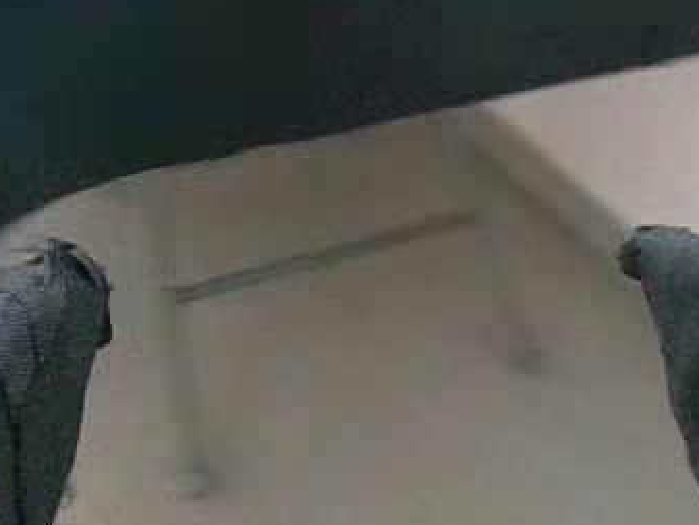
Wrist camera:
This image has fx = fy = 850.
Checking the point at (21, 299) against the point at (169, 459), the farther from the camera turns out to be the point at (169, 459).
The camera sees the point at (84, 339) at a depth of 9.4 cm.
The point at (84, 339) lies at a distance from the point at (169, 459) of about 85.7 cm.
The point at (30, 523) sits 8.0 cm from the camera.
